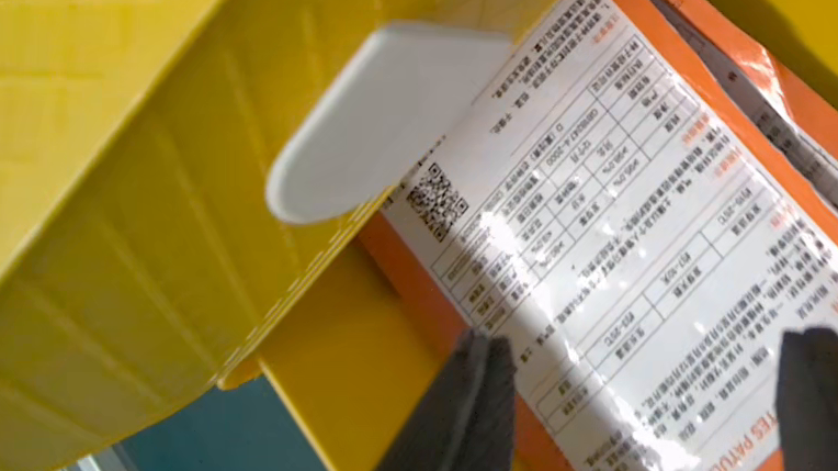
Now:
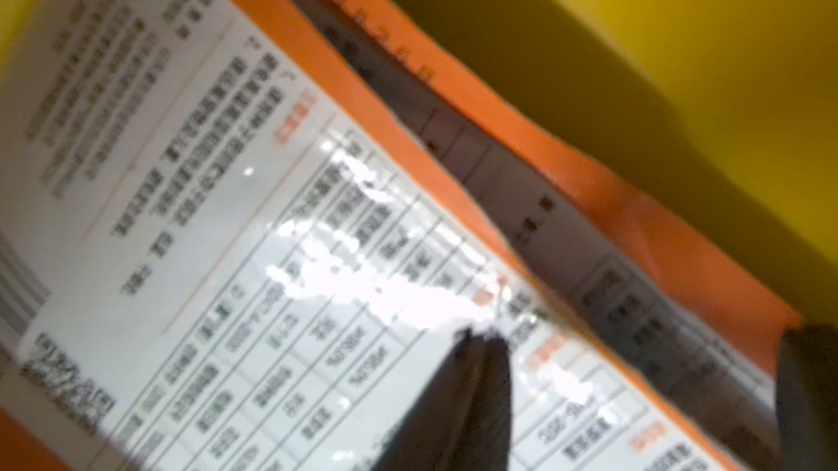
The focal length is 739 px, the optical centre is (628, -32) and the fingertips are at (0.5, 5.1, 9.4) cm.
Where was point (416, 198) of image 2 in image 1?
[665, 71]
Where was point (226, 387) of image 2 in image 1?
[540, 190]
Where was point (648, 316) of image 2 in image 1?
[785, 138]
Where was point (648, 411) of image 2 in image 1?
[783, 198]
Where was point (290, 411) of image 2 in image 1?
[575, 206]
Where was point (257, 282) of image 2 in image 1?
[570, 121]
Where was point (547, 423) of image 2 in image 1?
[723, 210]
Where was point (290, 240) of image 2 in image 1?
[593, 97]
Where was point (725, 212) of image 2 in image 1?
[823, 79]
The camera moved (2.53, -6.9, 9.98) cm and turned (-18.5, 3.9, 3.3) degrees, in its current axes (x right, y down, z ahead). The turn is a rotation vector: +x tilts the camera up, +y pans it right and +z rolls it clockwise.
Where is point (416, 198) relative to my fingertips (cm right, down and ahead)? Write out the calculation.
Same point in image 1: (665, 71)
Lens distortion: small
Without the rotation = (665, 71) rotated by (18.5, -3.9, -3.3) degrees = (613, -171)
Parallax in y = -171 − 198 = -369 px
Pixels from centre = -171 − (-32) = -139 px
Depth = (focal length × move down − pixels from centre × move ahead) / parallax = (739 × (-6.9) − (-139) × 9.98) / (-369) = (-5099.1 − (-1387.22)) / (-369) = -3711.88 / (-369) = 10.1 cm
Right of the camera ≈ -2.9 cm
Down from the camera ≈ 2.9 cm
From the fingertips = (right, down, depth) − fingertips = (-2.9, 2.9, 10.1) − (0.5, 5.1, 9.4) = (-3.4, -2.2, 0.7) cm
Would closing now pinch that exact spot? no
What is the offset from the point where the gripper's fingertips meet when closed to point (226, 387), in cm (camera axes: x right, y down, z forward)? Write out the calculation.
Same point in image 1: (540, 190)
Lens distortion: small
Without the rotation = (540, 190) rotated by (18.5, -3.9, -3.3) degrees = (499, -48)
Parallax in y = -48 − 387 = -435 px
Pixels from centre = -48 − (-32) = -16 px
Depth = (focal length × move down − pixels from centre × move ahead) / parallax = (739 × (-6.9) − (-16) × 9.98) / (-435) = (-5099.1 − (-159.68)) / (-435) = -4939.42 / (-435) = 11.4 cm
Right of the camera ≈ -6.2 cm
Down from the camera ≈ 6.0 cm
From the fingertips = (right, down, depth) − fingertips = (-6.2, 6.0, 11.4) − (0.5, 5.1, 9.4) = (-6.7, 0.9, 2.0) cm
Would closing now pinch that exact spot? no
